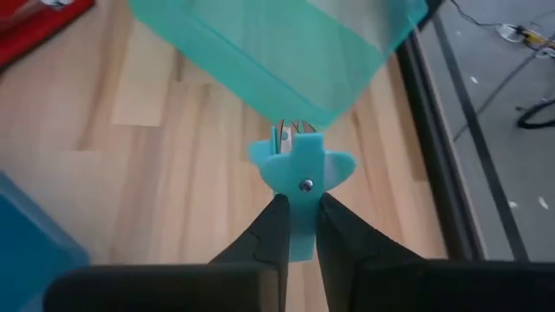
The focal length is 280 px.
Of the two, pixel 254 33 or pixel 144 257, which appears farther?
pixel 254 33

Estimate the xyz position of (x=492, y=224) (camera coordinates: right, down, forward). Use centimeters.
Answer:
(95.2, 29.1, 121.1)

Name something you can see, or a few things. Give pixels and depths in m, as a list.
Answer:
- teal remover [301,169]: 0.092 m
- teal tray [277,43]: 0.306 m

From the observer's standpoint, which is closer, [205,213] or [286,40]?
[205,213]

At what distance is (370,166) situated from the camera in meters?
0.264

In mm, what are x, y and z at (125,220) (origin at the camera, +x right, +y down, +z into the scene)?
(-113, 48, 210)

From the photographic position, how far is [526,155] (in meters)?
1.395

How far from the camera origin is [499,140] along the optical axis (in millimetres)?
1412

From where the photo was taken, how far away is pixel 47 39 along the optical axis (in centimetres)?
26.1

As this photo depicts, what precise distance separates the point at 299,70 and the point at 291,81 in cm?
1.9

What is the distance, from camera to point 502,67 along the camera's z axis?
164.5 centimetres

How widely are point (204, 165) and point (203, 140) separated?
0.023 metres

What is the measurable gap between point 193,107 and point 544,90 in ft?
7.072

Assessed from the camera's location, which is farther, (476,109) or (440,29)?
(440,29)

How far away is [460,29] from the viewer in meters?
1.729

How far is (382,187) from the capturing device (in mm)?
258

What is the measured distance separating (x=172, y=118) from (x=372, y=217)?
198 millimetres

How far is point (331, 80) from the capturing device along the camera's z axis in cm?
29.8
